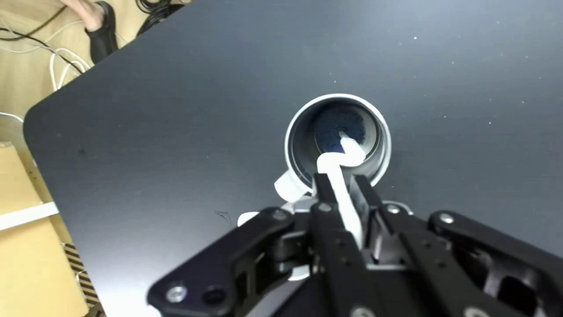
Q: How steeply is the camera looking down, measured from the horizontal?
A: roughly 74 degrees
